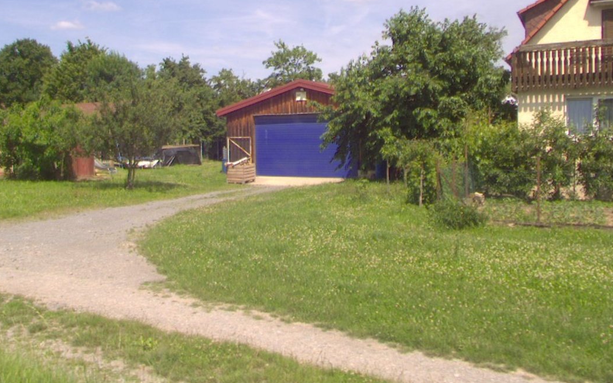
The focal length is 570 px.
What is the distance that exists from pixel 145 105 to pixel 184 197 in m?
3.99

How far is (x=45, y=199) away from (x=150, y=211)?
3.62 m

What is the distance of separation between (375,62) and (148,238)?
15063 millimetres

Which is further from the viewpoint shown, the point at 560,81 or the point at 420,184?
the point at 560,81

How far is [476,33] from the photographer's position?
24659mm

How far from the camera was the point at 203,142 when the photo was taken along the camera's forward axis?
162ft

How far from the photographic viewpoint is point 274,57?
2451 inches

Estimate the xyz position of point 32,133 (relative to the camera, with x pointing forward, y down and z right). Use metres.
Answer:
(22.10, -2.21, -11.04)

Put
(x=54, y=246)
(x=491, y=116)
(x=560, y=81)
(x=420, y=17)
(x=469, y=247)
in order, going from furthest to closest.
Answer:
(x=420, y=17) > (x=491, y=116) > (x=560, y=81) > (x=54, y=246) > (x=469, y=247)

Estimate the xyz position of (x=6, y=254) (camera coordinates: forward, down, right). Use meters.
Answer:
(9.78, 1.08, -5.29)

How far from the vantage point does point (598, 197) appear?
16.9 metres

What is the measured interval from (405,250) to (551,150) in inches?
424

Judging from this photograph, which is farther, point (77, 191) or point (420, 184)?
point (77, 191)

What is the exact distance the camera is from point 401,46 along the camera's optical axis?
24.1m

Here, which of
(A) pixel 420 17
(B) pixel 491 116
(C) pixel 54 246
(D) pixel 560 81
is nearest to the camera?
(C) pixel 54 246

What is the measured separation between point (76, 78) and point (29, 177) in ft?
110

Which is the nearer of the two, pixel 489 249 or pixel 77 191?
pixel 489 249

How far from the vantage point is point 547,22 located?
19676 millimetres

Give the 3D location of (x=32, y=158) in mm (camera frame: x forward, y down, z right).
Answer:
(22589, -1245, -11248)

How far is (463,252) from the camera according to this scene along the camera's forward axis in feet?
28.9

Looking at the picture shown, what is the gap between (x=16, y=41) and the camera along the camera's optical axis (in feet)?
196

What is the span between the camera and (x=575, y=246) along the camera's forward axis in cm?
1017

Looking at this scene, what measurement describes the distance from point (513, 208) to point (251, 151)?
18694 millimetres
